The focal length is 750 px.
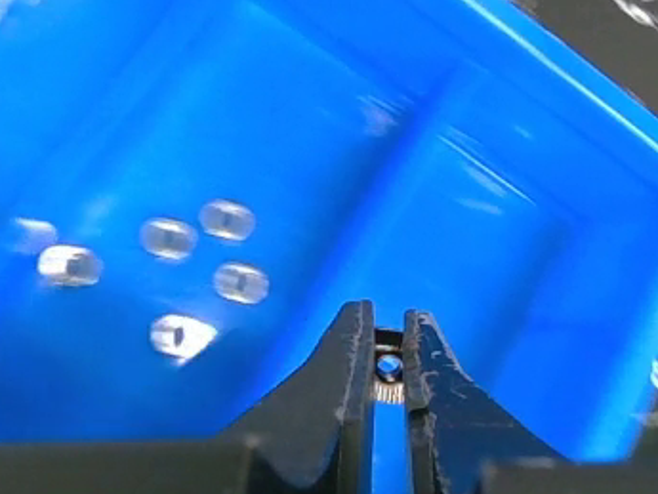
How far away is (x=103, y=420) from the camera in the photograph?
0.250 metres

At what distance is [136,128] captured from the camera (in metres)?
0.265

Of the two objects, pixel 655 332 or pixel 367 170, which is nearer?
pixel 655 332

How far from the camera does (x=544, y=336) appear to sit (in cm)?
26.9

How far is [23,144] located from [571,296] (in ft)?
0.649

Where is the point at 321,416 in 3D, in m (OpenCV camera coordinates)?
(-0.001, 0.021, 0.091)

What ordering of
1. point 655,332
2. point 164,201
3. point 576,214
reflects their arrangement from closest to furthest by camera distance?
point 655,332 < point 164,201 < point 576,214

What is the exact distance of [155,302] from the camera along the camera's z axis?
0.849 ft

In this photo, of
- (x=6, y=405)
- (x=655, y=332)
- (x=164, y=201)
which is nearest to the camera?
(x=655, y=332)

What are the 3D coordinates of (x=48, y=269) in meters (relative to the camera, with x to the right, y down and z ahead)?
(-0.090, 0.007, 0.251)

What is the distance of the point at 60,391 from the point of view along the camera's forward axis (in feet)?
0.813

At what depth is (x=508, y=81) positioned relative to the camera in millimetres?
238

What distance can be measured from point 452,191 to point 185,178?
101 mm

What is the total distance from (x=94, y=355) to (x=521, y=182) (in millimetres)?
168

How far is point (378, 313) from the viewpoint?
0.277m

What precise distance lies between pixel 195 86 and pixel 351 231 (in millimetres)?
77

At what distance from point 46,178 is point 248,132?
0.070 m

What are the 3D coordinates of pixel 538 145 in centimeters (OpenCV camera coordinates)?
(7.5, -3.6, 26.0)

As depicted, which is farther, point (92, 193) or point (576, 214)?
point (576, 214)

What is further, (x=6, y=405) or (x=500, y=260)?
(x=500, y=260)

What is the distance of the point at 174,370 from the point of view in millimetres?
257

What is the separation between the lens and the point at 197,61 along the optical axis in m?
0.274

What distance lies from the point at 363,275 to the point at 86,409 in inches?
4.09
